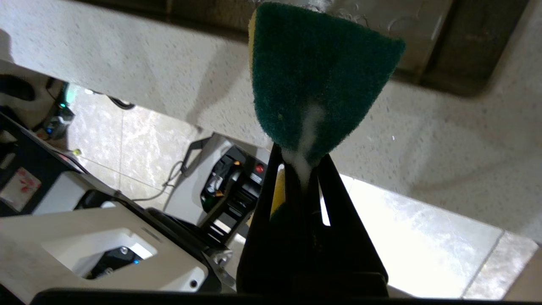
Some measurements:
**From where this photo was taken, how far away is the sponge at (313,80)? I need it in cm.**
9.2 centimeters.

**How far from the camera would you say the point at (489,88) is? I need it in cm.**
22.5 centimeters.

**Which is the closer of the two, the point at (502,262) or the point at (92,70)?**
The point at (92,70).

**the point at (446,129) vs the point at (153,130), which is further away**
The point at (153,130).

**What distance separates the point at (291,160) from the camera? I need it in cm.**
9.6 centimeters.

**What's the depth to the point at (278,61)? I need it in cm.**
9.1 centimeters.

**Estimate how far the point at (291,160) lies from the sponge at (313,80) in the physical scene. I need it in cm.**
2.8 centimeters.

